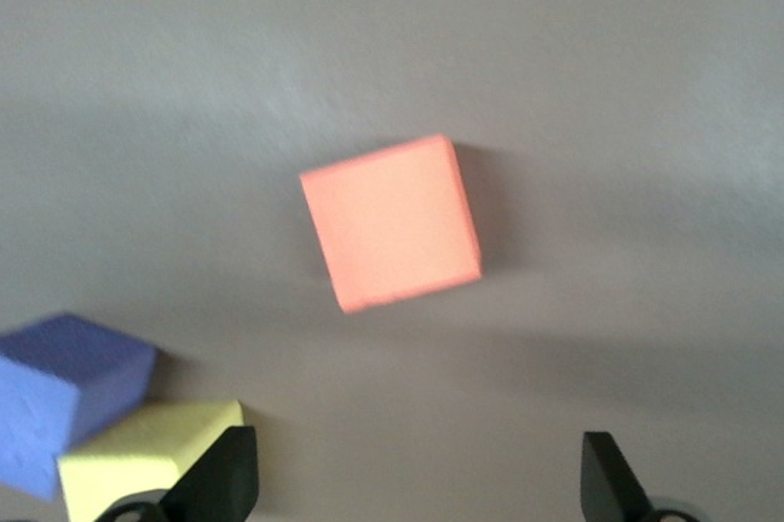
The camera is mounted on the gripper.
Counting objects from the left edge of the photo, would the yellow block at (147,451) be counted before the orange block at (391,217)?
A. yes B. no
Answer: A
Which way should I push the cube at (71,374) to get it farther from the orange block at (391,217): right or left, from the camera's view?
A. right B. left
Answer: B
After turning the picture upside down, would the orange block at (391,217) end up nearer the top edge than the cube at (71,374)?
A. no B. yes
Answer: A
